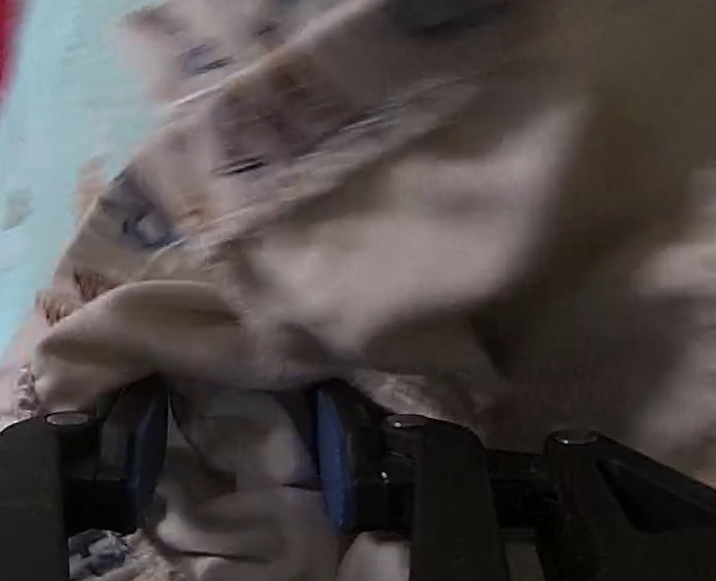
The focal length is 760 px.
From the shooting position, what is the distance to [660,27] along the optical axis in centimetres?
9.0

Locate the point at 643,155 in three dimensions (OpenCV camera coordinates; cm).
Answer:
(3.9, -1.7, 9.7)

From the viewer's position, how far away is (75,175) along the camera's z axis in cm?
58.0

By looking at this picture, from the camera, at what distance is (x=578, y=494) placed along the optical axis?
79 millimetres

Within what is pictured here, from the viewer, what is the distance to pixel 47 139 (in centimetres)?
71.5

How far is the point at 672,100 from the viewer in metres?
0.093

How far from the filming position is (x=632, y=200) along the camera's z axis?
0.101 m

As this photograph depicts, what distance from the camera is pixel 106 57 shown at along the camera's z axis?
530 millimetres

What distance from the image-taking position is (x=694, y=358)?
11.0 cm

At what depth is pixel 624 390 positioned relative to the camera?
11.0 centimetres

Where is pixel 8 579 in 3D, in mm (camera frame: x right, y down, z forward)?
(-30, 27, 60)
